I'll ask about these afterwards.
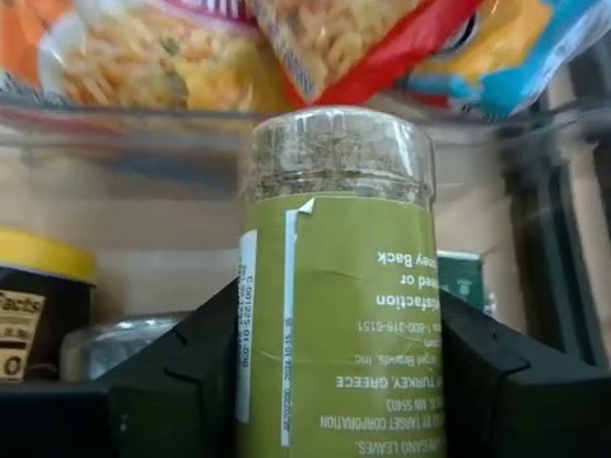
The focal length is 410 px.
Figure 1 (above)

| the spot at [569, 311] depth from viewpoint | 18.9 cm |
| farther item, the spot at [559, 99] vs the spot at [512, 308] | the spot at [559, 99] |
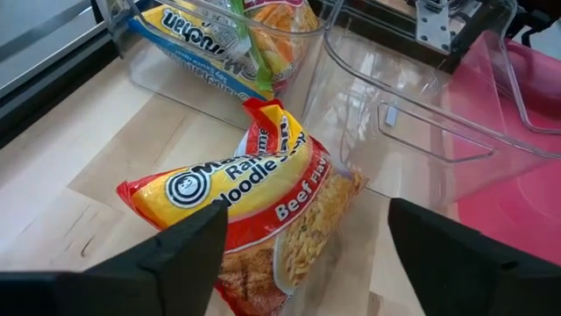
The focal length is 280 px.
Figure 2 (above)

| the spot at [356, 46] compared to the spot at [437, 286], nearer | the spot at [437, 286] |
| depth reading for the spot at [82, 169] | 19.7 cm |
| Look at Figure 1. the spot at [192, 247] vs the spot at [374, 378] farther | the spot at [192, 247] |
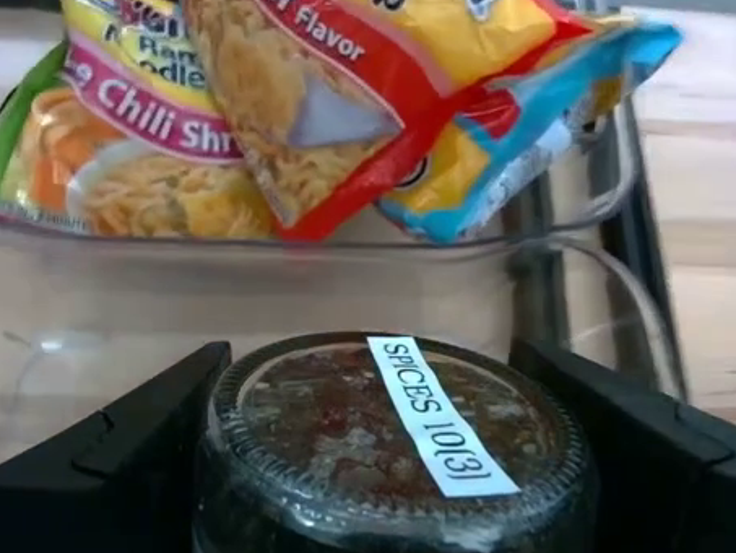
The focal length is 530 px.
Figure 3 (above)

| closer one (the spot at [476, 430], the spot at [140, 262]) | the spot at [476, 430] |
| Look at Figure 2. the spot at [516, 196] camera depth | 19.5 cm |
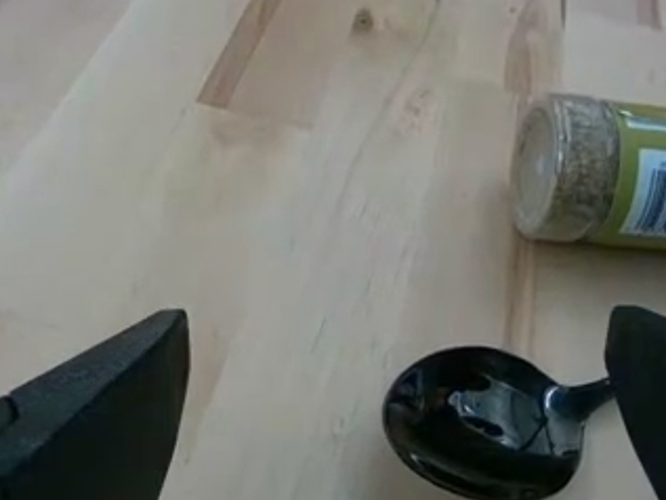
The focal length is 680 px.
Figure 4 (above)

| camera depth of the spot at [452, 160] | 23.9 cm |
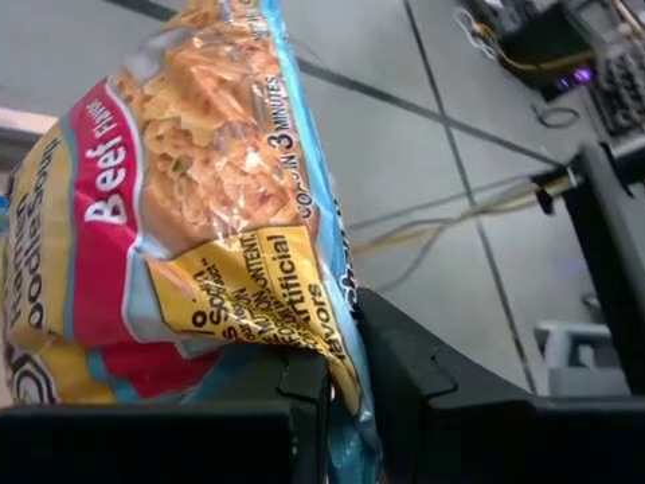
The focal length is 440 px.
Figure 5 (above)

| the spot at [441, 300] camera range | 202.9 cm |
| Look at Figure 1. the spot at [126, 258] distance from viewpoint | 18.1 cm |
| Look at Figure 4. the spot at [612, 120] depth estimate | 19.2 cm |
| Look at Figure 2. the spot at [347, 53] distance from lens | 35.6 cm |
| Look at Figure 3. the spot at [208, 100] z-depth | 18.6 cm |
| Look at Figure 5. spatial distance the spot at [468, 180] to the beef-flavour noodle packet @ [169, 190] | 268.4 cm |
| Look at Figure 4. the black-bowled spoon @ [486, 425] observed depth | 15.9 cm |
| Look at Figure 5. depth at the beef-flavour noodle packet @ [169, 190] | 8.2 cm |
